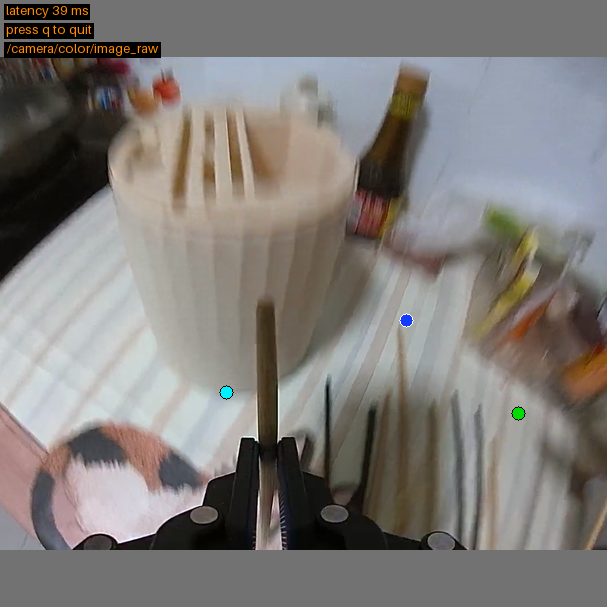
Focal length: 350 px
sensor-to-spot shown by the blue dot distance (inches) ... 15.6
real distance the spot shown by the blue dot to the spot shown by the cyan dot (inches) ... 8.9
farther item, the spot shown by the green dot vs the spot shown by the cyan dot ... spot shown by the green dot
